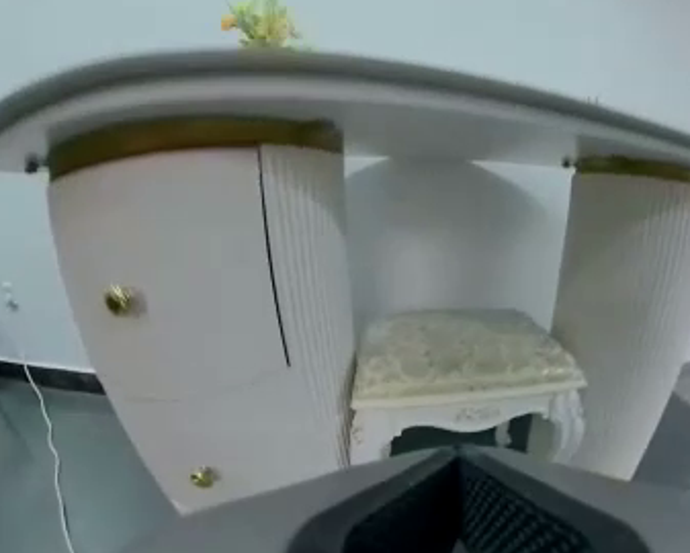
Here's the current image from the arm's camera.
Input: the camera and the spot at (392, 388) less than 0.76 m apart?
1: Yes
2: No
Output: 1
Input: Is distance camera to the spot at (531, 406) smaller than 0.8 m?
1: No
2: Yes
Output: 2
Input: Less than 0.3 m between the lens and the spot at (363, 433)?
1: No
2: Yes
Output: 1
